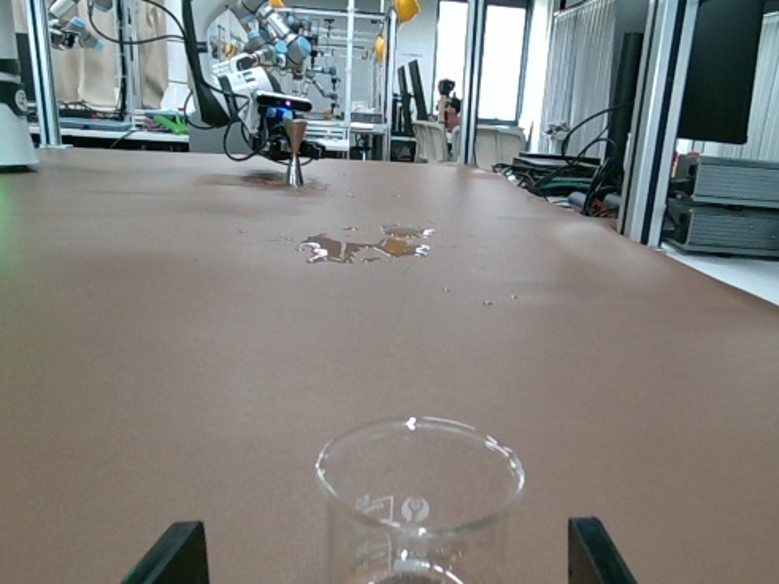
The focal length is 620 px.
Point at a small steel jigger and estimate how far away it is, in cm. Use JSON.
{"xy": [294, 126], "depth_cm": 111.2}
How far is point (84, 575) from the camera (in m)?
0.188
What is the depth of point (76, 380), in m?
0.315
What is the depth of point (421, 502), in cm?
23.4
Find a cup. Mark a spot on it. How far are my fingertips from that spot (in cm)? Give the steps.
Where the fingertips would meet: at (389, 526), depth ≈ 16.4 cm
Cup: at (421, 491), depth ≈ 24.2 cm
Forward = object depth − fingertip depth = 24.2 − 16.4 = 7.8 cm
Right of the fingertips ≈ 0.7 cm
Down from the fingertips ≈ 1.4 cm
Distance = √(forward² + right² + down²) = √(7.8² + 0.7² + 1.4²) = 8.0 cm
